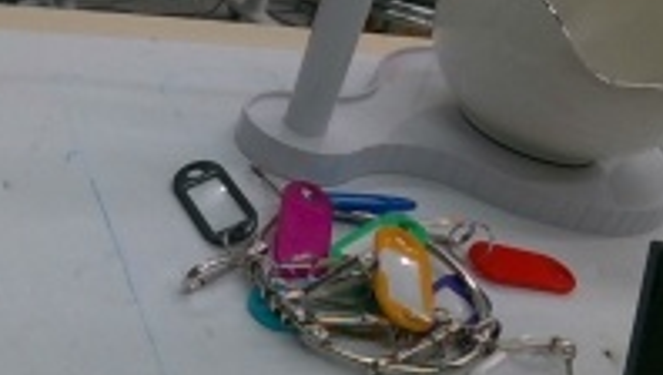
<question>Ranking the spot at pixel (480, 142) and the spot at pixel (316, 339) by distance from the camera, which comes out farther?</question>
<answer>The spot at pixel (480, 142) is farther.</answer>
<question>camera to the spot at pixel (554, 202) distance pls</question>
<answer>Looks like 35.8 centimetres.</answer>
<question>Camera distance of the spot at pixel (21, 18)?</question>
<answer>Depth: 41.5 centimetres.</answer>
<question>Let me check the distance from the spot at pixel (339, 162) to the spot at pixel (480, 142).</question>
<answer>Roughly 8.7 centimetres.</answer>
<question>What's the distance from my viewpoint to the spot at pixel (339, 162)?</question>
<answer>Its depth is about 32.5 centimetres.</answer>
<question>How distant is the spot at pixel (316, 339) from the spot at pixel (21, 18)?</question>
<answer>Looks like 29.6 centimetres.</answer>
